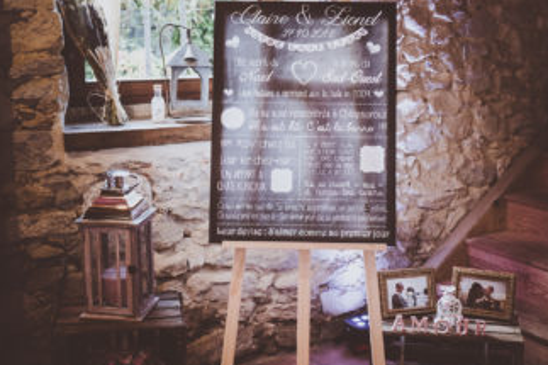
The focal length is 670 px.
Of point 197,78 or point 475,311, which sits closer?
point 475,311

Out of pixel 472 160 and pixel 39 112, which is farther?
pixel 472 160

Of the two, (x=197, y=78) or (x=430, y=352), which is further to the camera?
(x=197, y=78)

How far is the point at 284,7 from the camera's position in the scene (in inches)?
97.4

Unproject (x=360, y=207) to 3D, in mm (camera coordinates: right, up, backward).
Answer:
(318, -93, -2468)

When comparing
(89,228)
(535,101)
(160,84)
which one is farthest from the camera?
(535,101)

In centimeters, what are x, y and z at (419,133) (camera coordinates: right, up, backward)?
(77, 26, -354)

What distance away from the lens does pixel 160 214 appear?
9.95 feet

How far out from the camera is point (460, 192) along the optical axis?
12.3 ft

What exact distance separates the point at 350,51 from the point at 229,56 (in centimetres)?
44

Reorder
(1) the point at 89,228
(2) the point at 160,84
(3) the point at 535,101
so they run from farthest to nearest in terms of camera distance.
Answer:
(3) the point at 535,101 → (2) the point at 160,84 → (1) the point at 89,228

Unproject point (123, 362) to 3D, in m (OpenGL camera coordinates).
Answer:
(-0.54, -0.64, -2.44)

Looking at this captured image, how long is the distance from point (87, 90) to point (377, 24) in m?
1.38

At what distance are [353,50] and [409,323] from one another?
3.61 ft

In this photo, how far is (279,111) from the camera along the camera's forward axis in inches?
97.0

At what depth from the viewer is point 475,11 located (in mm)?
3561

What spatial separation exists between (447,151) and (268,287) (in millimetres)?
1231

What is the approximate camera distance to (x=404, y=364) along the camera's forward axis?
2.63m

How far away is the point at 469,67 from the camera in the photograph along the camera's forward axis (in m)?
3.61

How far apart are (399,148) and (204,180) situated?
42.4 inches

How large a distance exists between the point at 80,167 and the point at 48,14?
62cm

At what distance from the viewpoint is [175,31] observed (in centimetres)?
333

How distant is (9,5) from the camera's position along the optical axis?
2511 mm
